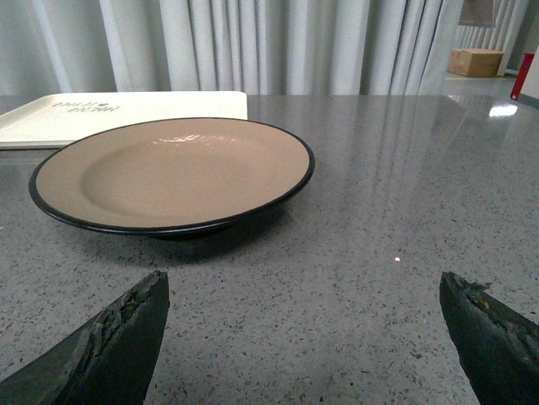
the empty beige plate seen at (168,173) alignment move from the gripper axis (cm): 10.9 left / 6.7 down
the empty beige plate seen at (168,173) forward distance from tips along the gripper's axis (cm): 22.5
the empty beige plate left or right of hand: left
